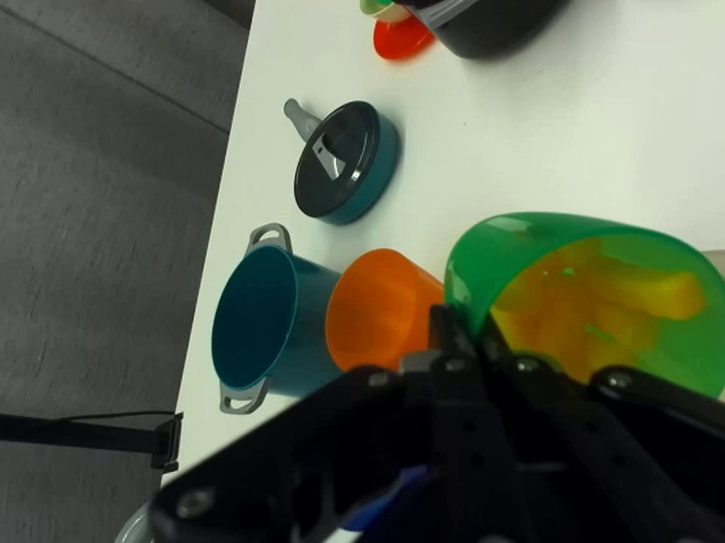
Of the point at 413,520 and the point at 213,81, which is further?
the point at 213,81

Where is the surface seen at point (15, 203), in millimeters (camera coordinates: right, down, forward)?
(-506, -100, 798)

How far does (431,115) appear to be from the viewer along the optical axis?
46.8 cm

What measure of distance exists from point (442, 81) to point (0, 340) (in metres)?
0.675

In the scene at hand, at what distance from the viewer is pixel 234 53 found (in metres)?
1.085

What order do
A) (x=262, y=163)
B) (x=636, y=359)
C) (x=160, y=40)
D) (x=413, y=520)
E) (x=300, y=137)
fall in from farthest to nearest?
(x=160, y=40)
(x=262, y=163)
(x=300, y=137)
(x=636, y=359)
(x=413, y=520)

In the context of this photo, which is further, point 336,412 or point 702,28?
point 702,28

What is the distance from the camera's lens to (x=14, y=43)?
0.848 m

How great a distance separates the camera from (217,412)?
56.0cm

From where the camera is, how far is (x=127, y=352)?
2.809 feet

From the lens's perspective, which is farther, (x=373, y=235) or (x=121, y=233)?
(x=121, y=233)

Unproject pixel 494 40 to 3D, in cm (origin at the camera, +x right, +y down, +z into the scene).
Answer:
(9.5, -16.8, 40.3)

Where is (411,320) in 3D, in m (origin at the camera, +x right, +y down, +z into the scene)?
(0.035, 0.035, 0.397)

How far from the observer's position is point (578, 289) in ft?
0.675

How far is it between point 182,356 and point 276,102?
18.19 inches

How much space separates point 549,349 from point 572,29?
27.4 cm

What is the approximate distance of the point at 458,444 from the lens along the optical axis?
9.3cm

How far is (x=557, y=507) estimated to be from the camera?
8.8 cm

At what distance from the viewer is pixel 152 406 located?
0.862m

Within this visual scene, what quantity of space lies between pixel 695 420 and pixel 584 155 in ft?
0.899

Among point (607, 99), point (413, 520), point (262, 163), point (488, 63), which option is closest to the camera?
point (413, 520)

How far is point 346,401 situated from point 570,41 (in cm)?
35.8

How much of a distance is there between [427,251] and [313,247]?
0.480 ft
